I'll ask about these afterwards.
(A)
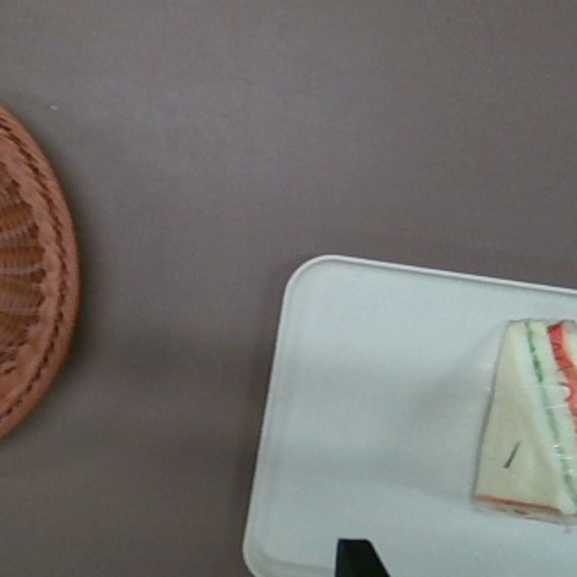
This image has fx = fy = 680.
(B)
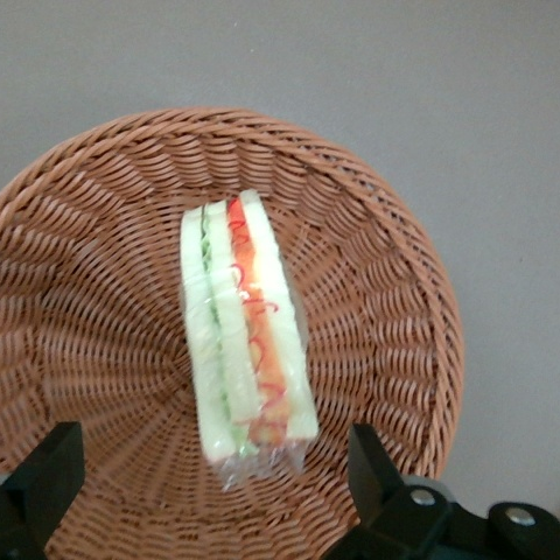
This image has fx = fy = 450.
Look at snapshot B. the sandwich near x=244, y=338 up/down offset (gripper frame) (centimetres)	up 2.4
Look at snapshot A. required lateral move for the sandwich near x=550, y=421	right
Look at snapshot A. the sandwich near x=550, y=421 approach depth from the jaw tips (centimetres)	28.5
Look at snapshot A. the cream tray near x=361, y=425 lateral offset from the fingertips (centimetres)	right 14.4
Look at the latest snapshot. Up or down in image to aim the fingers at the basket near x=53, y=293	up
